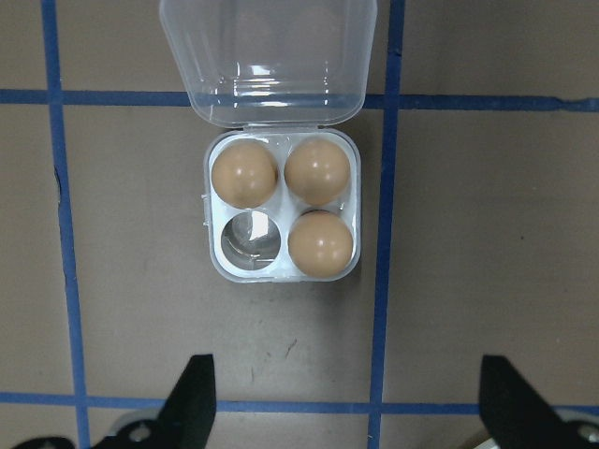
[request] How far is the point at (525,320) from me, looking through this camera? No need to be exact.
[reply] approximately 34 cm
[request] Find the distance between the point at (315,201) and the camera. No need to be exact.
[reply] approximately 27 cm
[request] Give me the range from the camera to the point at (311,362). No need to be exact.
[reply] approximately 34 cm
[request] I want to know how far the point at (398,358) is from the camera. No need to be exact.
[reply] approximately 34 cm
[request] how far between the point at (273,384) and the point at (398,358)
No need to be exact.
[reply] approximately 10 cm
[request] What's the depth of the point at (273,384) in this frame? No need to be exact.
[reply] approximately 35 cm
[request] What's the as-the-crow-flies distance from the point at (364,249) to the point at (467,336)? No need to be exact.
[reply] approximately 11 cm
